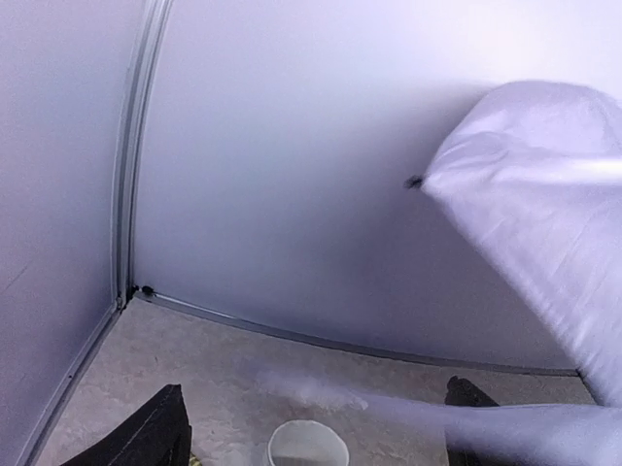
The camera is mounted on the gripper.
(1) Seen from the camera, which is farther off, the spot at (301, 452) or the spot at (115, 274)?
Solution: the spot at (115, 274)
(2) Seen from the camera, which is farther off, the white cup near (308, 449) or the spot at (221, 342)?
Solution: the spot at (221, 342)
(3) Seen from the camera, which is farther off, the spot at (267, 279) or the spot at (100, 58)?
Solution: the spot at (267, 279)
(4) Seen from the camera, which is farther off, the spot at (377, 66) or the spot at (445, 258)?
Solution: the spot at (445, 258)
(5) Length of the straight line joining the spot at (377, 66) and the spot at (301, 452)? Roughly is fine.
Solution: 50 cm
